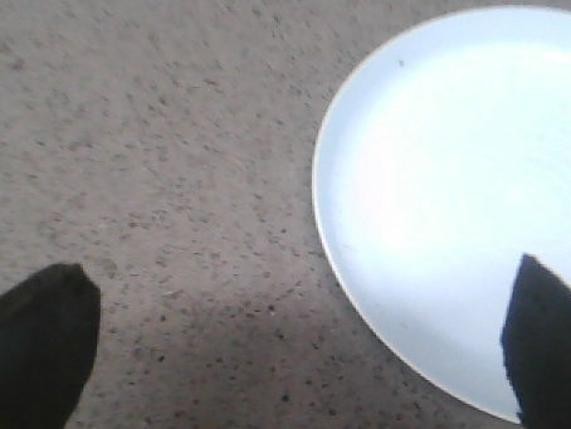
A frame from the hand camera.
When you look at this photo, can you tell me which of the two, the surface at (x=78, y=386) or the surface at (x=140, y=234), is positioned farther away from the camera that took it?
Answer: the surface at (x=140, y=234)
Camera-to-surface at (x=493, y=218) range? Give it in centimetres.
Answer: Depth: 25.6 cm.
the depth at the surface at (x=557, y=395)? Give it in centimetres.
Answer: The depth is 9.0 cm.
